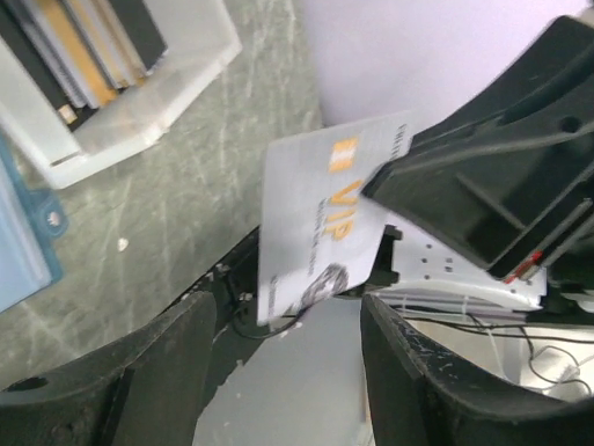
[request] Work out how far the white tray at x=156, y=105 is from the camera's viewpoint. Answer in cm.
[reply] 30.6
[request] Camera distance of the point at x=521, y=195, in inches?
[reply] 7.2
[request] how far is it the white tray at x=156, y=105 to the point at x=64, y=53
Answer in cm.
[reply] 6.8
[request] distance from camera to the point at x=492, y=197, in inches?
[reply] 7.1
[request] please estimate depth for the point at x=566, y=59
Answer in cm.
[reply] 18.0
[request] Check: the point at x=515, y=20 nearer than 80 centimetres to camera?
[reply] yes
